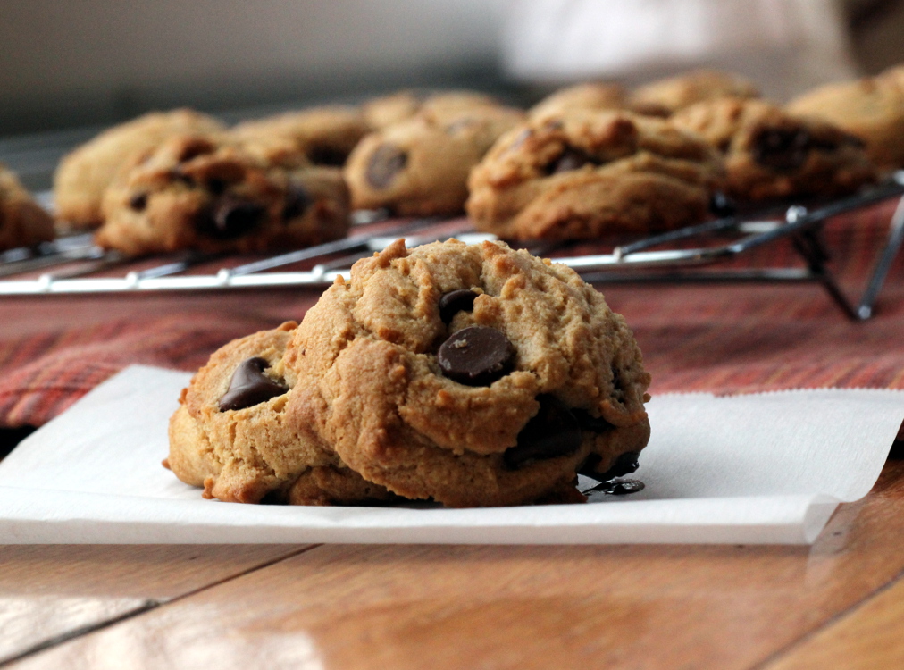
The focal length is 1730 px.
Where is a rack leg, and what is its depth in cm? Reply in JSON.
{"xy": [819, 269], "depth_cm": 39.4}
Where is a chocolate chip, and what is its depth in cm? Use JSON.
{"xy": [476, 356], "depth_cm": 23.8}
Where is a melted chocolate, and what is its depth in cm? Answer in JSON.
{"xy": [545, 435], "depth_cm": 23.8}
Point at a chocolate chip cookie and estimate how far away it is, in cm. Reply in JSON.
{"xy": [470, 377], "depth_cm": 23.7}
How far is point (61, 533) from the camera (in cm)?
24.1
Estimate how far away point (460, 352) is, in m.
0.24
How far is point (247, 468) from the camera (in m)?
0.24
